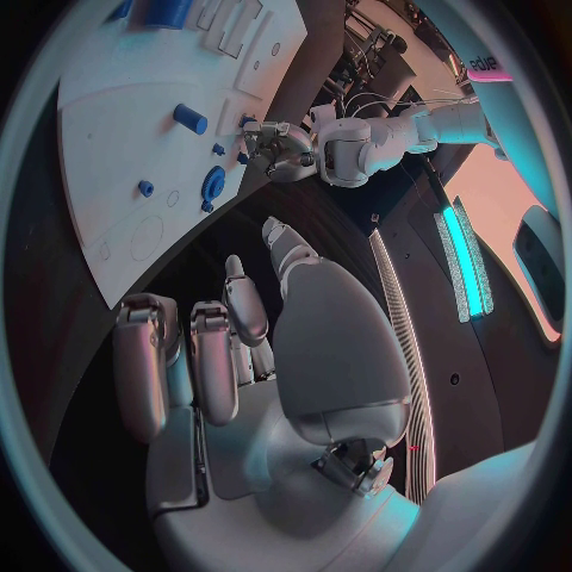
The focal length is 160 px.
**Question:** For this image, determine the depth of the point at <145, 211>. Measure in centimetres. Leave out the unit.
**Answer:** 15.4

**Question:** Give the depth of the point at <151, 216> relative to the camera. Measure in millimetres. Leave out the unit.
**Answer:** 169

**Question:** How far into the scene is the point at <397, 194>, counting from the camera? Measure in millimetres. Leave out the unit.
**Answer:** 2279

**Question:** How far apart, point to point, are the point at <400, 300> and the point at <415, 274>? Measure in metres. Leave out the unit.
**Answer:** 0.324

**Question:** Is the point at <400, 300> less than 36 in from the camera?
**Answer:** No

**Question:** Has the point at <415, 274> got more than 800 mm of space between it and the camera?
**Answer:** Yes

